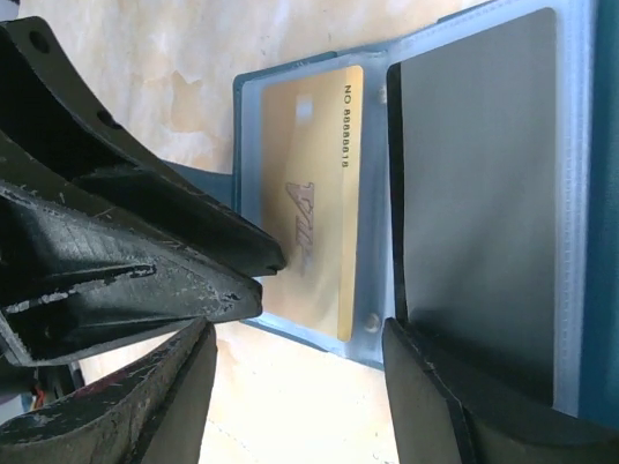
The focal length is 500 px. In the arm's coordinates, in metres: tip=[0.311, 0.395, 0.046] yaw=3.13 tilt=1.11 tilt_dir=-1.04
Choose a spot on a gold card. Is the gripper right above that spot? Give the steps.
Gold card: pixel (312, 105)
Going straight down, the gripper lands at: (343, 321)
Gap right in the image ≈ -0.009 m
Gap up in the image ≈ 0.071 m
Image right, in the arm's axes = (cos(yaw), sin(yaw)) = (cos(3.13), sin(3.13)) = (-1.000, 0.012)
Image up, in the arm's axes = (-sin(yaw), cos(yaw)) = (-0.012, -1.000)
Move = gap right · image right + gap up · image up = -0.009 · (-1.000, 0.012) + 0.071 · (-0.012, -1.000) = (0.008, -0.071) m
New position = tip + move = (0.311, 0.395) + (0.008, -0.071) = (0.319, 0.324) m
Distance to move = √(0.008² + (-0.071)²) = 0.071 m
Lined up (within 0.02 m)? 0.071 ≥ 0.02, so no
